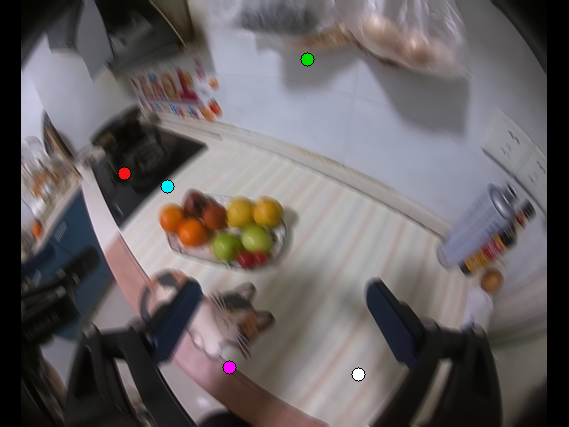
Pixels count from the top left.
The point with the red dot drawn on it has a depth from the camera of 54.7 cm.
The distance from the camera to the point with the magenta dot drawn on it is 28.9 cm.
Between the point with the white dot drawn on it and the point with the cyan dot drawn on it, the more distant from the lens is the point with the cyan dot drawn on it.
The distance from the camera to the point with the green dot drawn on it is 29.7 cm.
